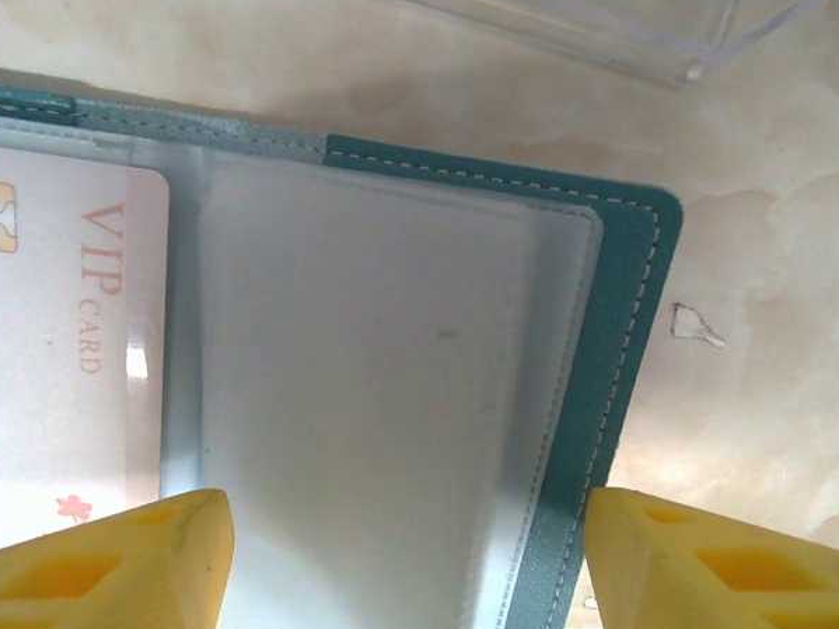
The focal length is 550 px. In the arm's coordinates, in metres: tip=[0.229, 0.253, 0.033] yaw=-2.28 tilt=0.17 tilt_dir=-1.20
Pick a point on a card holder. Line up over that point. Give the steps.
Card holder: at (408, 329)
Going straight down, the gripper lands at: (402, 461)
Gap right in the picture: about 0.001 m
Gap up in the picture: about 0.027 m
Picture right, in the arm's axes = (cos(yaw), sin(yaw)) = (cos(-2.28), sin(-2.28)) = (-0.651, -0.759)
Picture up, in the arm's axes = (-sin(yaw), cos(yaw)) = (0.759, -0.651)
Move = gap right * picture right + gap up * picture up = 0.001 * (-0.651, -0.759) + 0.027 * (0.759, -0.651) = (0.020, -0.018) m
Target = tip + move = (0.229, 0.253) + (0.020, -0.018) = (0.249, 0.235) m
Length of the move = sqrt(0.020^2 + (-0.018)^2) = 0.027 m
Lined up to begin with (within 0.02 m)? 0.027 >= 0.02, so no
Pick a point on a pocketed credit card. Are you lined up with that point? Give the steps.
Pocketed credit card: at (62, 237)
Going straight down, the gripper lands at: (402, 461)
Gap right in the picture: about -0.057 m
Gap up in the picture: about 0.046 m
Picture right, in the arm's axes = (cos(yaw), sin(yaw)) = (cos(-2.28), sin(-2.28)) = (-0.651, -0.759)
Picture up, in the arm's axes = (-sin(yaw), cos(yaw)) = (0.759, -0.651)
Move = gap right * picture right + gap up * picture up = -0.057 * (-0.651, -0.759) + 0.046 * (0.759, -0.651) = (0.072, 0.013) m
Target = tip + move = (0.229, 0.253) + (0.072, 0.013) = (0.301, 0.266) m
Length of the move = sqrt(0.072^2 + 0.013^2) = 0.073 m
Lined up (within 0.02 m)? 0.073 >= 0.02, so no
